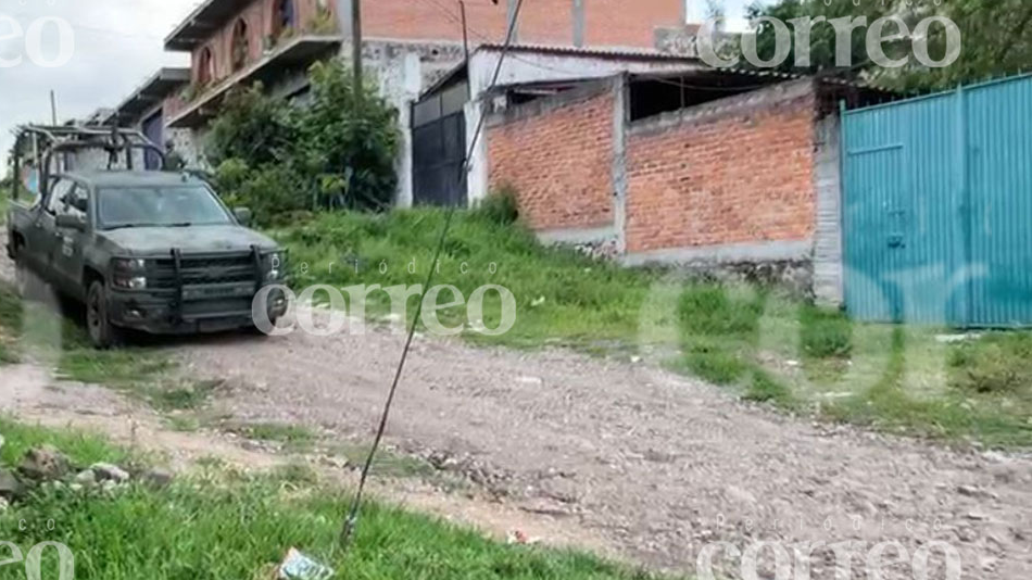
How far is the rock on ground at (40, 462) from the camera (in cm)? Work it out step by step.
Edge pixels: (17, 466), (70, 466)
True size ~ 24.3 cm
Apparent size = 70 - 17 = 53 px
Focal length ~ 1050 px
Depth = focal length * true size / apparent size = 1050 * 24.3 / 53 = 481.4 cm
